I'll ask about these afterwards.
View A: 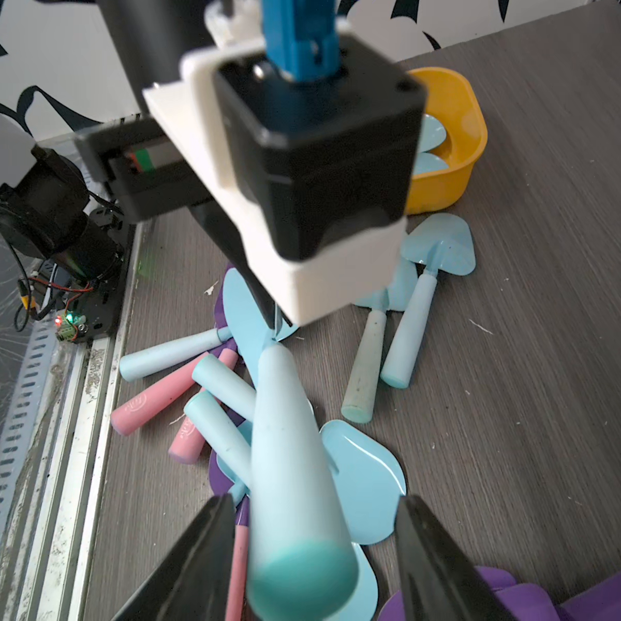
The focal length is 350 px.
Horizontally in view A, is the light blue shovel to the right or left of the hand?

Right.

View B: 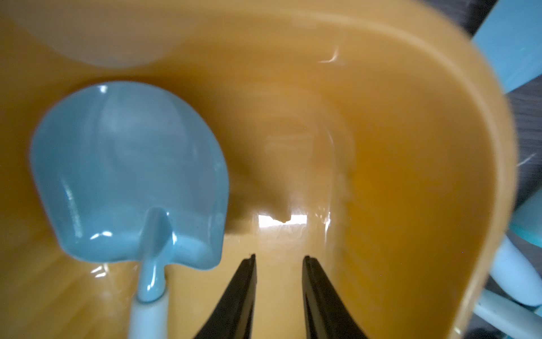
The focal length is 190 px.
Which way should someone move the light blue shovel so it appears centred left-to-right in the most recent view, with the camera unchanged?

Right.

